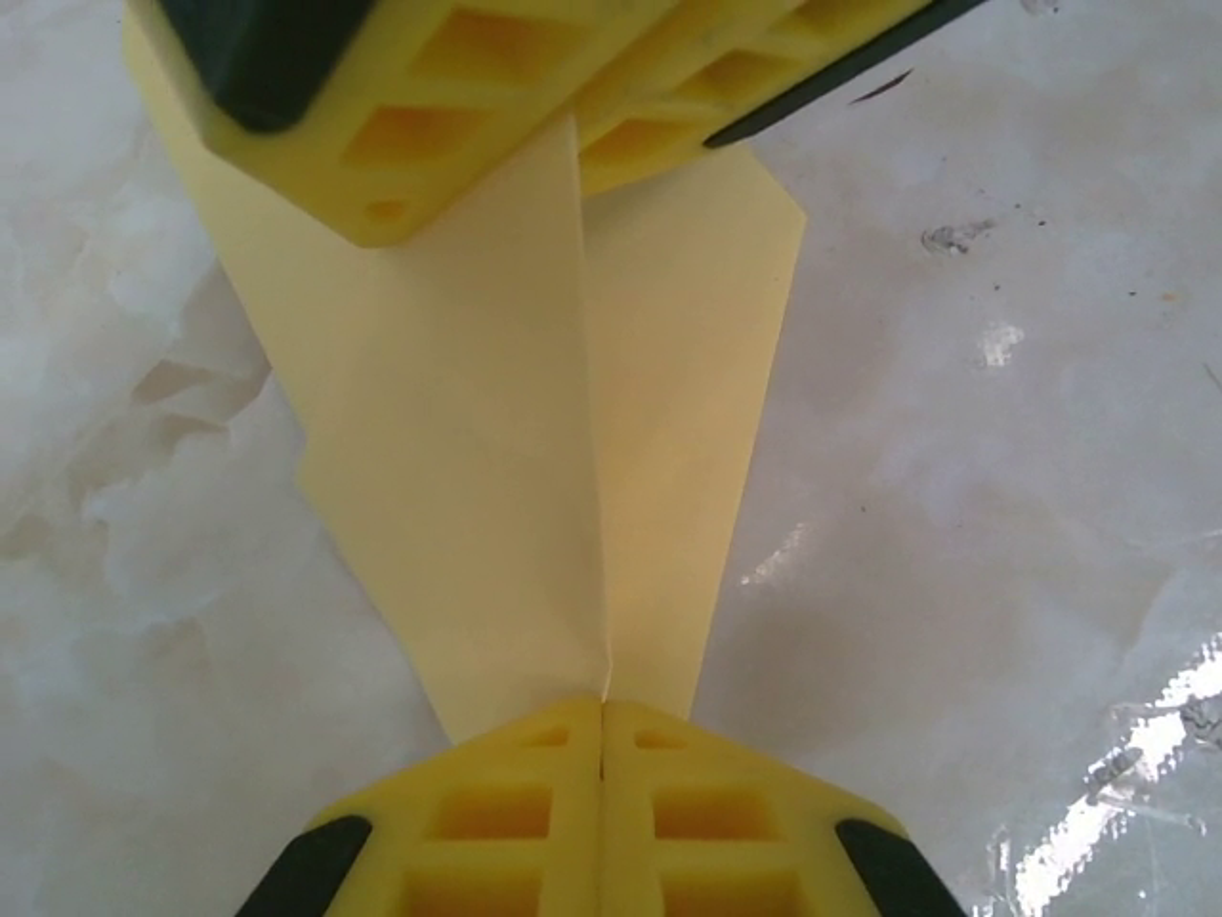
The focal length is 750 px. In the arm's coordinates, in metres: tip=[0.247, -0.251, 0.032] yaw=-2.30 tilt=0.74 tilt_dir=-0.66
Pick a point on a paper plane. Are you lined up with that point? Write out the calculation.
Paper plane: at (501, 461)
Going straight down, the gripper lands at: (614, 729)
Gap right in the picture ≈ -0.014 m
Gap up in the picture ≈ 0.036 m
Picture right, in the arm's axes = (cos(yaw), sin(yaw)) = (cos(-2.30), sin(-2.30)) = (-0.666, -0.746)
Picture up, in the arm's axes = (-sin(yaw), cos(yaw)) = (0.746, -0.666)
Move = gap right * picture right + gap up * picture up = -0.014 * (-0.666, -0.746) + 0.036 * (0.746, -0.666) = (0.036, -0.014) m
Goal = tip + move = (0.247, -0.251) + (0.036, -0.014) = (0.283, -0.265) m
Distance to move = sqrt(0.036^2 + (-0.014)^2) = 0.039 m
Lined up (within 0.02 m)? 0.039 >= 0.02, so no
